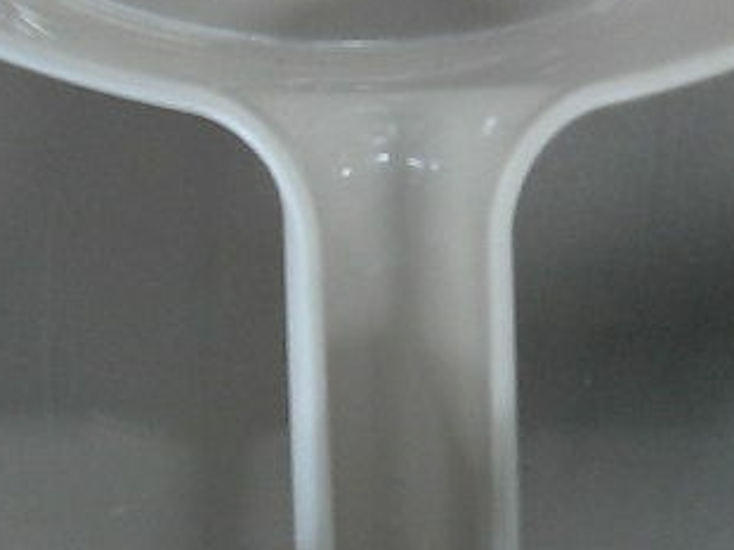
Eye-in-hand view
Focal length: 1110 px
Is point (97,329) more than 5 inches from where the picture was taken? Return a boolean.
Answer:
true
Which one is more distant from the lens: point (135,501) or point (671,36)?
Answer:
point (135,501)
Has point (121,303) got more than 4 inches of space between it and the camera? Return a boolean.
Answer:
true
